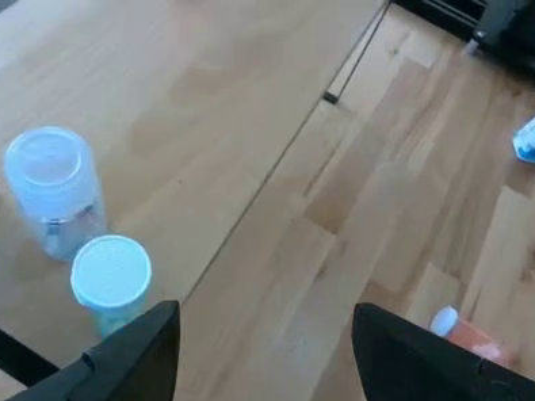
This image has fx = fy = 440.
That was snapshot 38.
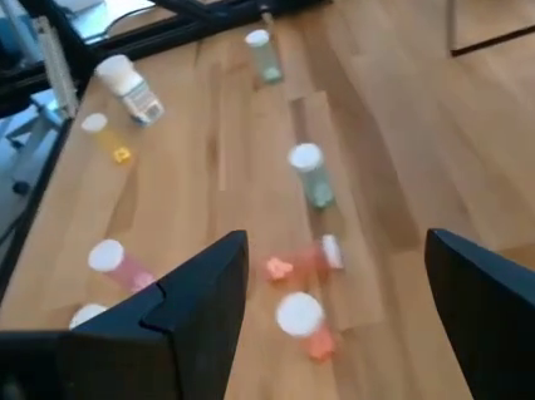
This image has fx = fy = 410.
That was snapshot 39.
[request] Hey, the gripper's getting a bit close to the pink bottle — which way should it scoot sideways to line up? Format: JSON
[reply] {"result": "left"}
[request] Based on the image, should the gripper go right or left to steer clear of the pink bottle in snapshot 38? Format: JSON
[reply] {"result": "left"}
